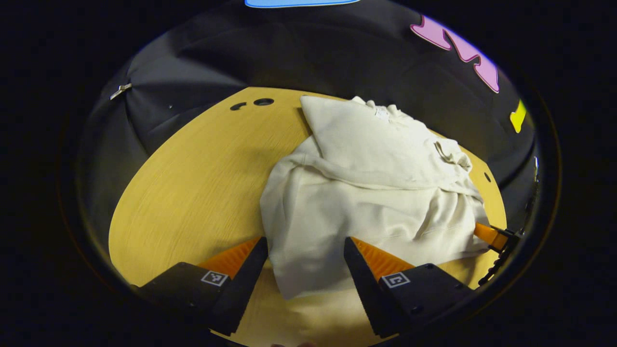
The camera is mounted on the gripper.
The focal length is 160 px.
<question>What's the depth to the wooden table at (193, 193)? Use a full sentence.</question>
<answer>The distance from the camera to the wooden table at (193, 193) is 170 mm.</answer>
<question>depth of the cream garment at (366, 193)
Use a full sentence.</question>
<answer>In this image, the depth of the cream garment at (366, 193) is roughly 190 mm.</answer>
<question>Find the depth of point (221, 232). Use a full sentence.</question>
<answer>The range from the camera to point (221, 232) is 145 mm.</answer>
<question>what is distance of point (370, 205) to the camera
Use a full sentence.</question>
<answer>Point (370, 205) lies at roughly 173 mm from the camera.</answer>
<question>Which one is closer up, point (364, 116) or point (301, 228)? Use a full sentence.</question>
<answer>Checking point (364, 116) against point (301, 228), the one with less depth is point (301, 228).</answer>
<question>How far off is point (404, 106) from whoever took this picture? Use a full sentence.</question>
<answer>From the lens, point (404, 106) is about 339 mm away.</answer>
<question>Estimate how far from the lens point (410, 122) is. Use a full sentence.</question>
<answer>The camera sees point (410, 122) at a depth of 337 mm.</answer>
